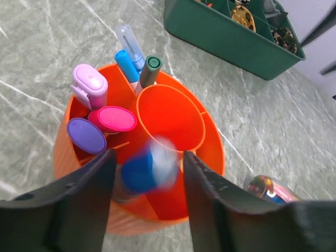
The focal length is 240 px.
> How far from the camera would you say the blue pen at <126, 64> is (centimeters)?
20.5
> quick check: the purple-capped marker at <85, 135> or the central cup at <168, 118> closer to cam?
purple-capped marker
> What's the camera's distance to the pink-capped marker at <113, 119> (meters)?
0.150
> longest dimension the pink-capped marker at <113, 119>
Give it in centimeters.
3.1
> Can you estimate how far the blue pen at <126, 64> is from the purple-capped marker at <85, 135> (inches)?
3.4
